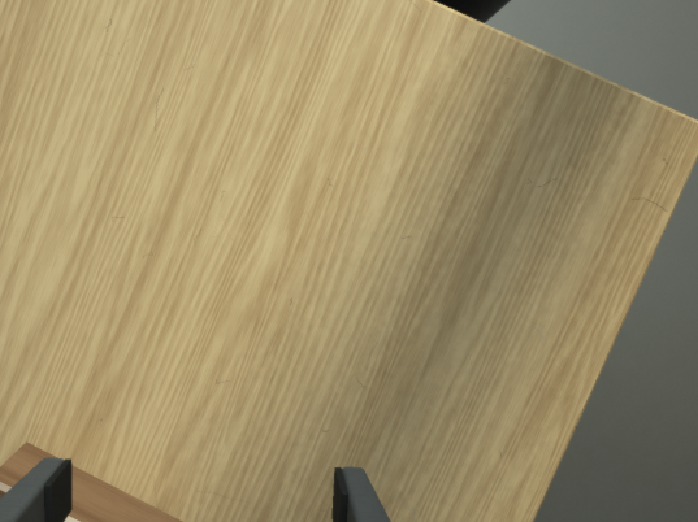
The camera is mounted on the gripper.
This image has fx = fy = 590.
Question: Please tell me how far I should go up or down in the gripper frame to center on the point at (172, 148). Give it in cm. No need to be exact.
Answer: up: 9 centimetres

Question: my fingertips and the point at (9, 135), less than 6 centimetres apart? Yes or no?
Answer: no

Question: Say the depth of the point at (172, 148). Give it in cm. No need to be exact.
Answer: approximately 21 centimetres

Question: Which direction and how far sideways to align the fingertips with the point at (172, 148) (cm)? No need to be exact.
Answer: left: 2 centimetres

